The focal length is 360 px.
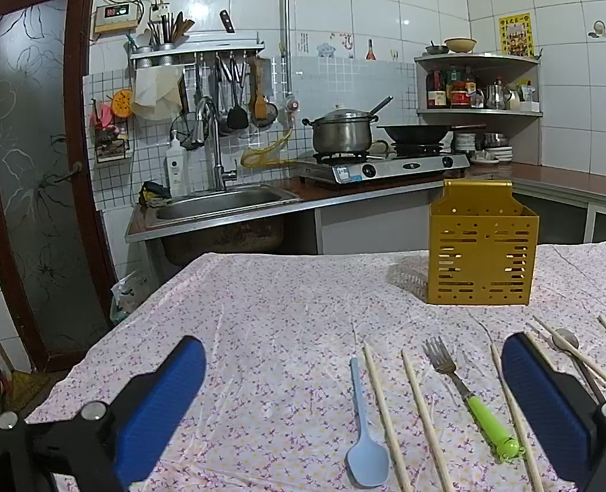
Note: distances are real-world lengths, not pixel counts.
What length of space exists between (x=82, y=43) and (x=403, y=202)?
157.1 cm

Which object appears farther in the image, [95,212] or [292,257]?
[95,212]

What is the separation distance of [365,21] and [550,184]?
1284 millimetres

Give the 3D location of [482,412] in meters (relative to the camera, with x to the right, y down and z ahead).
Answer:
(0.155, 0.152, 0.266)

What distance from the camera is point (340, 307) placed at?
489 mm

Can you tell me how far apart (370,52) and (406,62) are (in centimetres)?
25.7

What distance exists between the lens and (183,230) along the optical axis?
1.02 m

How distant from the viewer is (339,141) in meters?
1.37

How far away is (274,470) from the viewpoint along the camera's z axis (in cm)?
24.3

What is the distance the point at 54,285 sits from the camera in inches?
55.82

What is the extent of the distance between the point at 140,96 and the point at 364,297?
1199 millimetres

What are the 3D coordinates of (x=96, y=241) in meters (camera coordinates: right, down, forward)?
(-0.953, -0.010, 1.440)

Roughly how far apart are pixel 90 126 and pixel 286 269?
1.24 metres

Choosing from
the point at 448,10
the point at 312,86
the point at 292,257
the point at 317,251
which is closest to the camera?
the point at 292,257

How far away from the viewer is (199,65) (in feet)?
4.50

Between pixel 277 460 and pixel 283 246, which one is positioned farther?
pixel 283 246

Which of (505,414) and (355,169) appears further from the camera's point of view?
(355,169)

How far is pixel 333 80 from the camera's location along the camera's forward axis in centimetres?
167.8

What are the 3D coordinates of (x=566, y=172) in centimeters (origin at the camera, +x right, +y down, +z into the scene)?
(136.9, -38.2, 147.0)

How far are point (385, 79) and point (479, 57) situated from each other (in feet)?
1.80

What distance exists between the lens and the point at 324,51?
1612 millimetres

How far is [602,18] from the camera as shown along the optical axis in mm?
1051

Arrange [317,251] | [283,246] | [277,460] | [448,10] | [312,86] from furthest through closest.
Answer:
1. [448,10]
2. [312,86]
3. [283,246]
4. [317,251]
5. [277,460]
